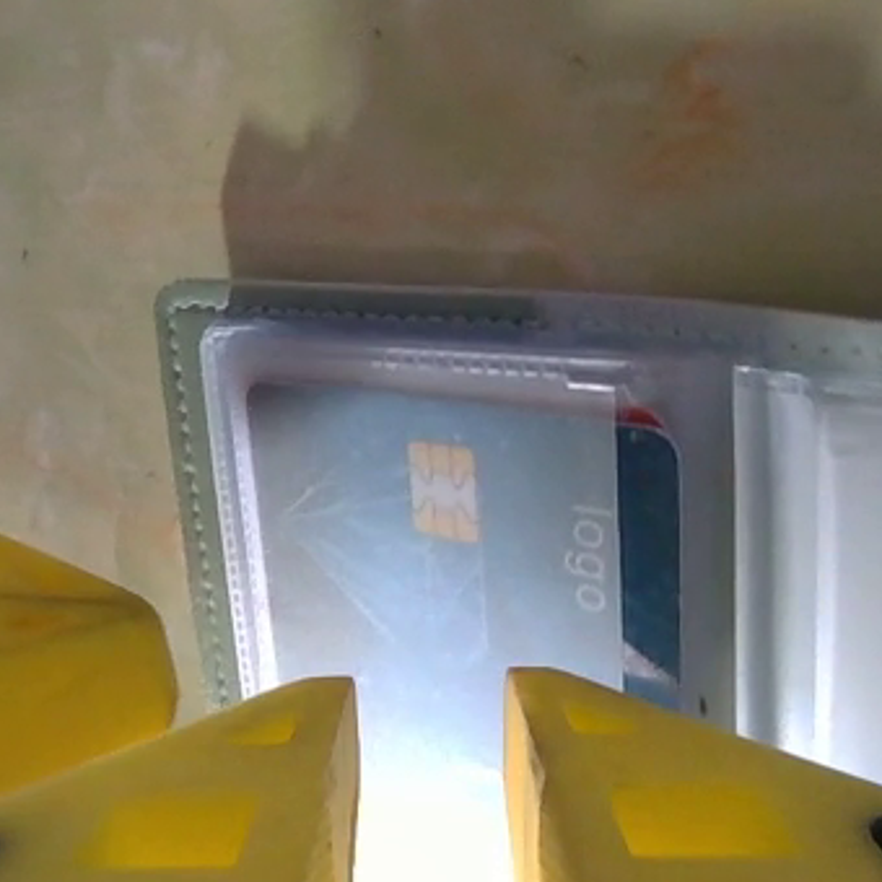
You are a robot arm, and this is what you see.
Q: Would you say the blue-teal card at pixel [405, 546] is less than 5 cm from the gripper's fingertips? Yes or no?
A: Yes
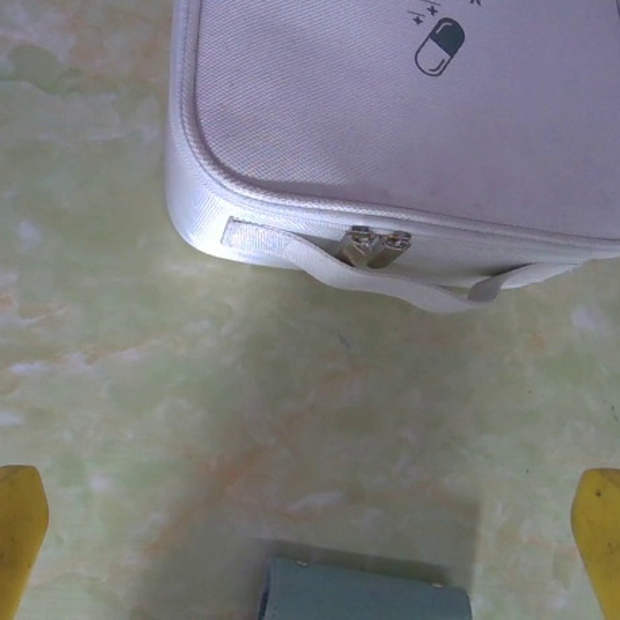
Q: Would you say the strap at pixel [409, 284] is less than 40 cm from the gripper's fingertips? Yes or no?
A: Yes
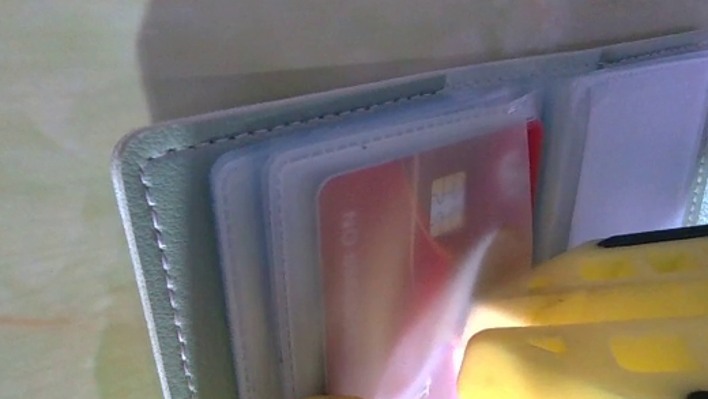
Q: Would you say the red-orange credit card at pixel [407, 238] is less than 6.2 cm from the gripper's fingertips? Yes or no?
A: Yes
